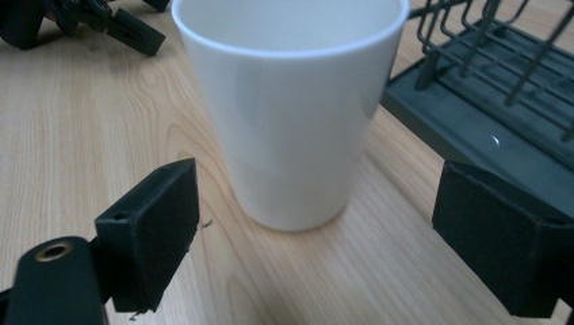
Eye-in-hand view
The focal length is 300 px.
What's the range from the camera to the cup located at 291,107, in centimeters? 8.5 cm
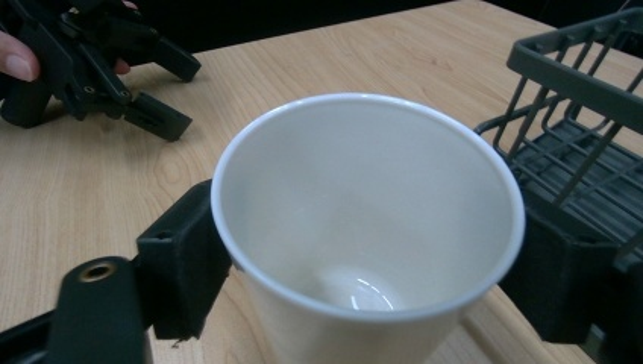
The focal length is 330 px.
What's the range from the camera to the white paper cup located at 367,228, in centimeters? 13.3 cm
